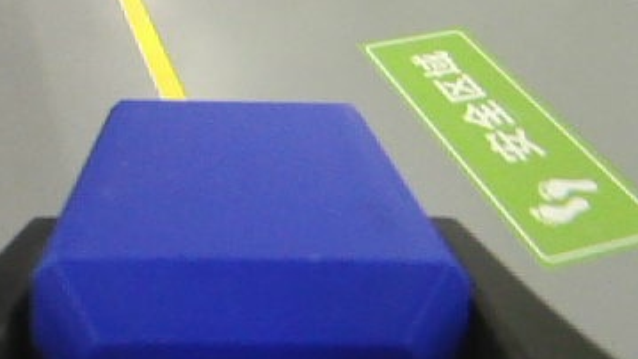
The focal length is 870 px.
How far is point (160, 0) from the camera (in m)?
2.240
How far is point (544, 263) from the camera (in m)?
1.468
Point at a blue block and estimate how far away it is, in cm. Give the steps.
Location: (244, 281)
Edges: (33, 282), (466, 312)
Size in pixels = sqrt((466 - 33)^2 + (312 - 282)^2) = 434 px
Physical size: about 4.6 cm
Distance from the camera = focal length * physical size / size in pixels = 870 * 4.6 / 434 = 9.2 cm
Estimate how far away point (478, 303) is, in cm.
9.5
